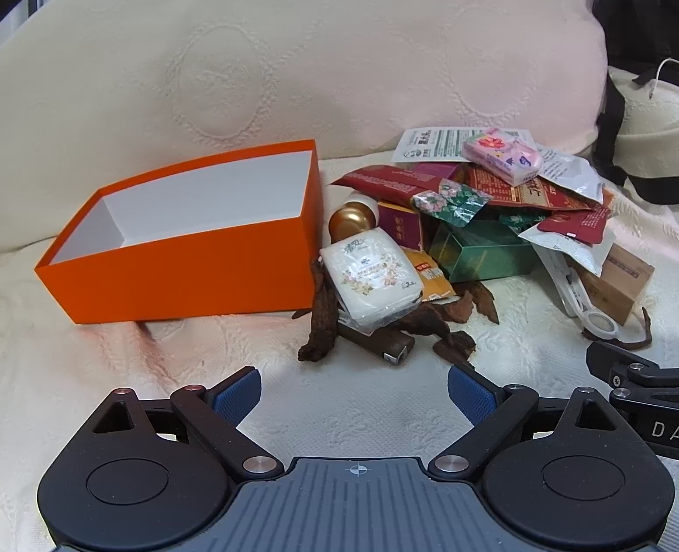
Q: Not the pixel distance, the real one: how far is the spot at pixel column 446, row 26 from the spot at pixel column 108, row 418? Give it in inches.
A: Estimated: 19.0 in.
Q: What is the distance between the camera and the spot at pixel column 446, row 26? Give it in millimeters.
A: Roughly 316 mm.
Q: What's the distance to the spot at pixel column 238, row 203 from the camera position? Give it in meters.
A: It's roughly 0.381 m from the lens.
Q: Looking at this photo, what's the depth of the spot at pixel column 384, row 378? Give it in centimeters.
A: It's about 21.9 cm away.
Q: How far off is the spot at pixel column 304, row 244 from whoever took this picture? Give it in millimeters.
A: It's about 236 mm away.
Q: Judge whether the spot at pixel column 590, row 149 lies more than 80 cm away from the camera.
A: No.
